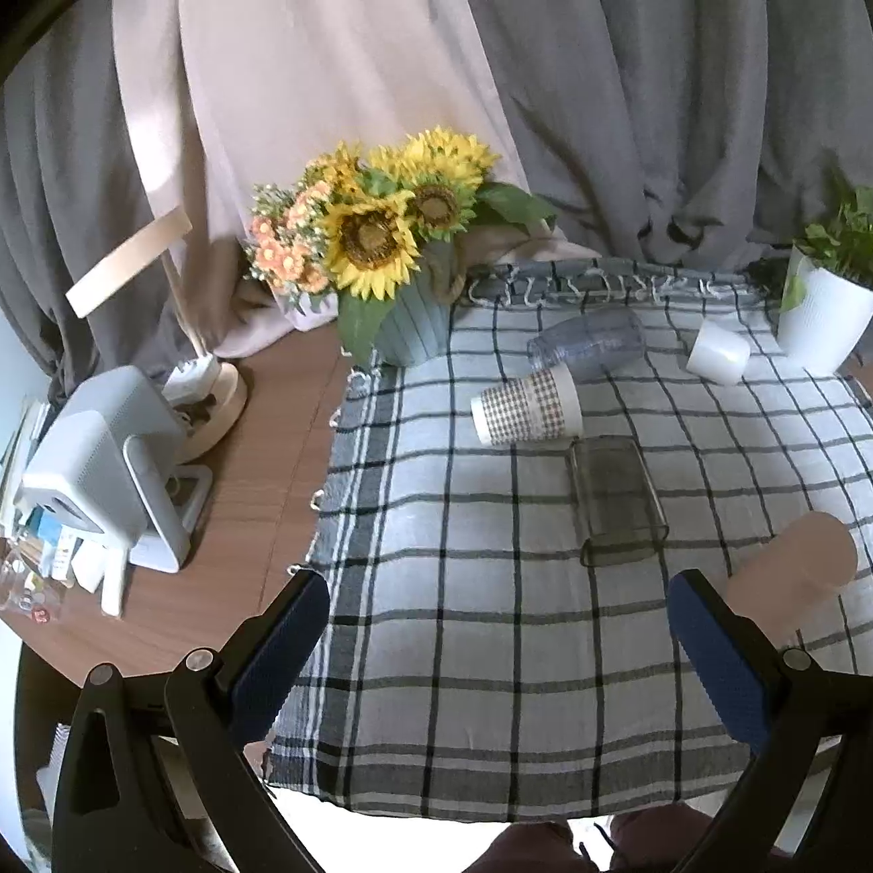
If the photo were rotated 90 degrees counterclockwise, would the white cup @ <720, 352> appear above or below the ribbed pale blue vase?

Above.

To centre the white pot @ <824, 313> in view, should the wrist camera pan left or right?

Right.

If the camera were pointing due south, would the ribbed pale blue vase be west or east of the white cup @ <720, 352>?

East.

